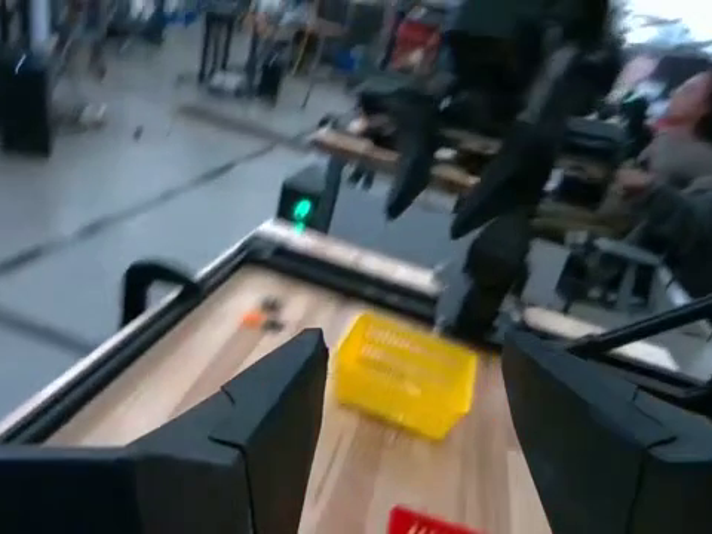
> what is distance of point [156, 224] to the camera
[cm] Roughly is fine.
267 centimetres
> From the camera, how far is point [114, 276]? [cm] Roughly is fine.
215 centimetres
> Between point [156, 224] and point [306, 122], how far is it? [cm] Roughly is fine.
309 centimetres
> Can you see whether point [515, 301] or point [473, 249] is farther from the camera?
point [515, 301]
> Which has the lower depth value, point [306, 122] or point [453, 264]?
point [453, 264]
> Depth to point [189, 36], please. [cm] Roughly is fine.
576 centimetres
